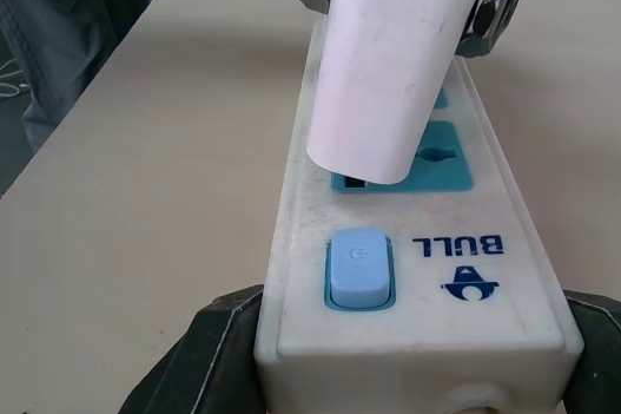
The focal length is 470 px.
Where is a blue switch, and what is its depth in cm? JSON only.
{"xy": [359, 257], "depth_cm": 8.6}
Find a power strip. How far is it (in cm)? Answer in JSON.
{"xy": [469, 326], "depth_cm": 7.9}
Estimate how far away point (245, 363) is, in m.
0.07
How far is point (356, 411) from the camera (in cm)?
8.5
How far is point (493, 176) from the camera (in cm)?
10.9
